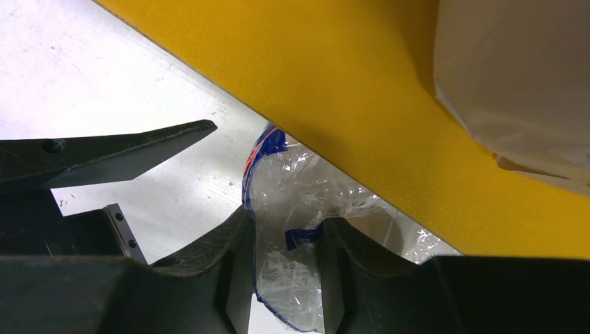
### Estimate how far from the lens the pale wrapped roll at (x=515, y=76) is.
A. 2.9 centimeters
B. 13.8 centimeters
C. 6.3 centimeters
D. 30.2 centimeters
C

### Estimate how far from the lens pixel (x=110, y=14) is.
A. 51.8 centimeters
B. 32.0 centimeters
B

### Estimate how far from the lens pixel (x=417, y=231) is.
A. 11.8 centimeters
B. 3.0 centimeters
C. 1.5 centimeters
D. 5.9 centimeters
A

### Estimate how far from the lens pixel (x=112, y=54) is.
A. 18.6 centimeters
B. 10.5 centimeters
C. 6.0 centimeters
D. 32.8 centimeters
D

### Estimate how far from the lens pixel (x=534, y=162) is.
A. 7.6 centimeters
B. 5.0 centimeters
A

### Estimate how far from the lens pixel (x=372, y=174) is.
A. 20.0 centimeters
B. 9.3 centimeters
B

